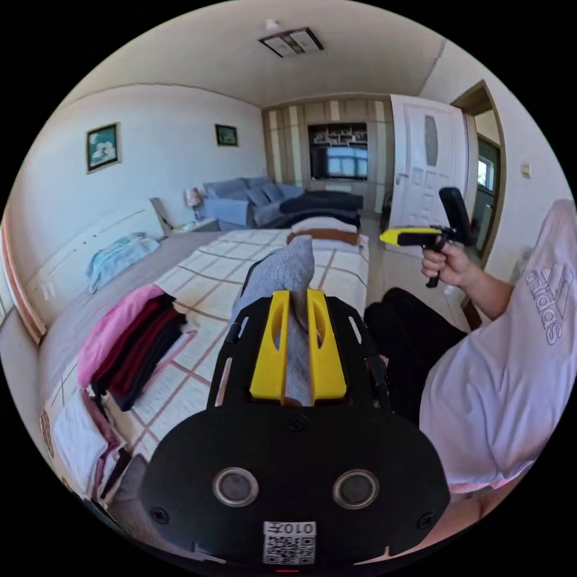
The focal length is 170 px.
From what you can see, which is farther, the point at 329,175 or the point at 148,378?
the point at 329,175

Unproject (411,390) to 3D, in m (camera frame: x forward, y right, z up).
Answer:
(0.341, 0.329, -0.260)

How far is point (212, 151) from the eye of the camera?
2.171 metres

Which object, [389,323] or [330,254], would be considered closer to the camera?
[389,323]

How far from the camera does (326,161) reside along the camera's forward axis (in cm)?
323.7

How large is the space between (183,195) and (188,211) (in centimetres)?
27.9

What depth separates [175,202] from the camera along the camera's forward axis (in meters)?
1.960

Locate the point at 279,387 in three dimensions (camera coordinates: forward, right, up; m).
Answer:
(0.064, -0.004, -0.039)

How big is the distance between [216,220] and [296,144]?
2854 millimetres

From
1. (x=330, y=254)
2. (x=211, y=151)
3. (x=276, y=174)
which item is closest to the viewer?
(x=330, y=254)

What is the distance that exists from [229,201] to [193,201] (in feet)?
1.938

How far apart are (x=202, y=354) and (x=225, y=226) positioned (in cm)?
239.8

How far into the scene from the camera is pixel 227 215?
87.52 inches

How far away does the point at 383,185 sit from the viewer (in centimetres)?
293.4

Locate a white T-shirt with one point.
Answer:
(505, 384)

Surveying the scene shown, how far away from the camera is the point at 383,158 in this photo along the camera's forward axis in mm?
2573

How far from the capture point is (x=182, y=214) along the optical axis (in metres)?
2.138

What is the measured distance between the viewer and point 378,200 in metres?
3.192
